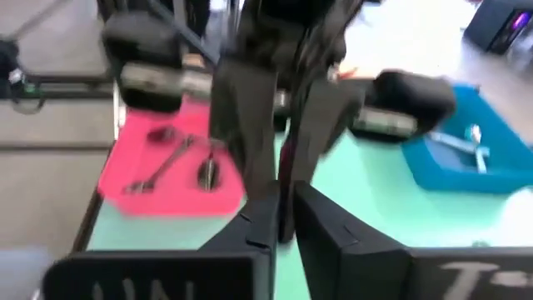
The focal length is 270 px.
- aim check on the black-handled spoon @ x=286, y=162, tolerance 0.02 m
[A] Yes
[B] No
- A
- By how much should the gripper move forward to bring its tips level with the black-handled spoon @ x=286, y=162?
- 0.7 in.
